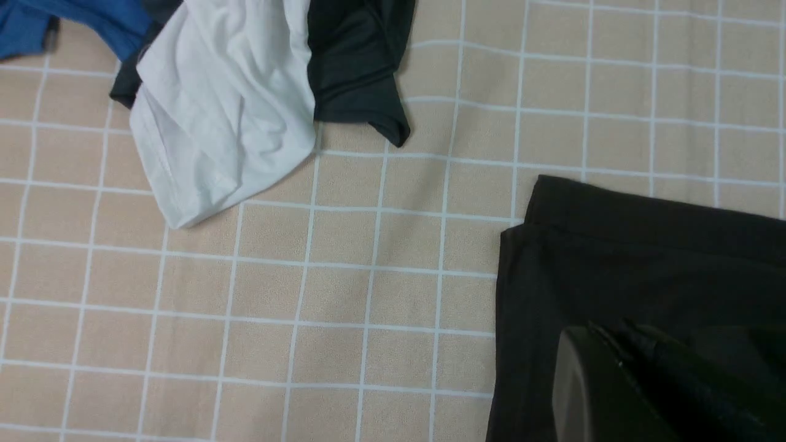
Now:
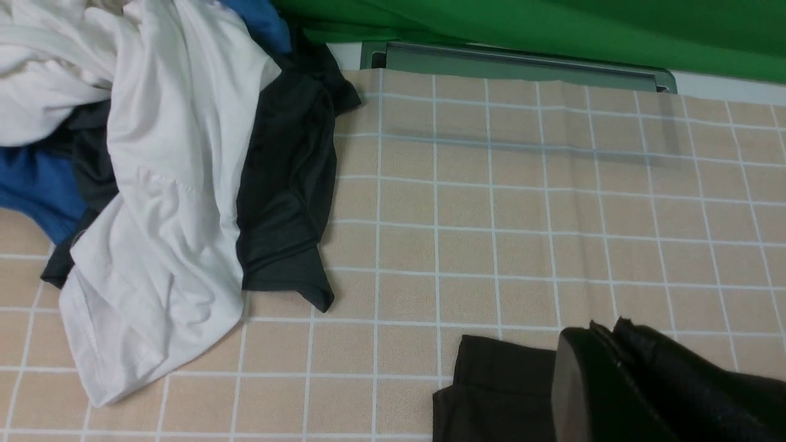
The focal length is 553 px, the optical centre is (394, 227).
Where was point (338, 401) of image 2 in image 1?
[410, 235]
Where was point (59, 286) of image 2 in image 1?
[128, 105]
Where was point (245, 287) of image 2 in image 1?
[317, 118]
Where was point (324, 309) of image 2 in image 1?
[399, 144]
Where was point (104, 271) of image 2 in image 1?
[172, 90]
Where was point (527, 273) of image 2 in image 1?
[623, 112]
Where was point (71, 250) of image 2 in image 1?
[137, 67]
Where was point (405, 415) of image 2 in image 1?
[478, 253]
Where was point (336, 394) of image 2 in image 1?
[408, 229]
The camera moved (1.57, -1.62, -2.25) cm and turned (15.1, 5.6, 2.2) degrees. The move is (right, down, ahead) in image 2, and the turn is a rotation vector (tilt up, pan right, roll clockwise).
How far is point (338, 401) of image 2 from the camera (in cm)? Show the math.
Match in image 1: (410, 235)
Lens distortion: small
Without the rotation = (410, 235) rotated by (-15.1, -5.6, -2.2) degrees = (358, 385)
Parallax in x = 358 - 338 = 20 px
Pixels from centre = 358 - 394 = -36 px
Depth = (focal length * move right - pixels from centre * move ahead) / parallax = (553 * 1.57 - (-36) * (-2.25)) / 20 = (868.21 - 81) / 20 = 787.21 / 20 = 39.4 cm
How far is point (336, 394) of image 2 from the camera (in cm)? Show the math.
Match in image 1: (408, 229)
Lens distortion: small
Without the rotation = (408, 229) rotated by (-15.1, -5.6, -2.2) degrees = (356, 379)
Parallax in x = 356 - 336 = 20 px
Pixels from centre = 356 - 394 = -38 px
Depth = (focal length * move right - pixels from centre * move ahead) / parallax = (553 * 1.57 - (-38) * (-2.25)) / 20 = (868.21 - 85.5) / 20 = 782.71 / 20 = 39.1 cm
